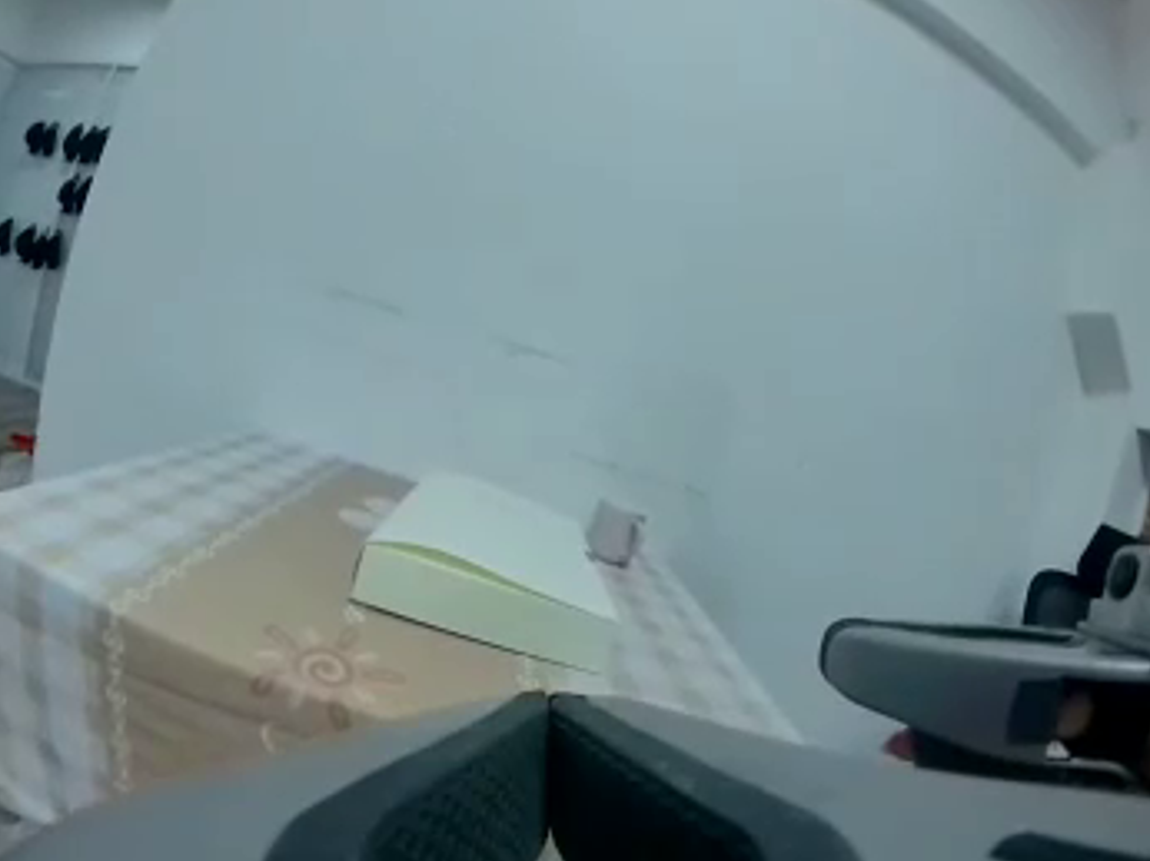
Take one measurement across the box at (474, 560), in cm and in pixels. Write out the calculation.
True size ≈ 23.1 cm
Endpoints: (374, 529), (612, 604)
Size in the image = √((612 − 374)² + (604 − 529)²) = 250 px
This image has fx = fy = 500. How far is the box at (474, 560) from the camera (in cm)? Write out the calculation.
Distance = focal length × true size / size in the image = 500 × 23.1 / 250 = 46.2 cm
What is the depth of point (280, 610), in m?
0.371
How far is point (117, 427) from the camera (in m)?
0.849
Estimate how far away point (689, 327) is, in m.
0.868
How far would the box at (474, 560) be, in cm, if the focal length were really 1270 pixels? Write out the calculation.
Distance = focal length × true size / size in the image = 1270 × 23.1 / 250 = 117.3 cm
